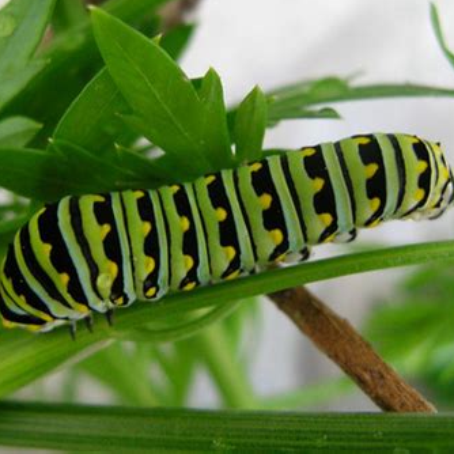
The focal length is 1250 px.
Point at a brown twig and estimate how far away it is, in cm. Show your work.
Pixel: (350, 351)
Endpoints: (280, 291), (435, 411)
Span in pixels = sqrt((435 - 280)**2 + (411 - 291)**2) = 196 px
Real span ~ 2.1 cm
Distance = focal length * real span / span in pixels = 1250 * 2.1 / 196 = 13.4 cm
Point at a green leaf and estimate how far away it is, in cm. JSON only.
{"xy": [340, 91], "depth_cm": 13.6}
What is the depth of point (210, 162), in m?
0.126
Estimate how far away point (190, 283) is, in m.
0.125
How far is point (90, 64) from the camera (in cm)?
13.5
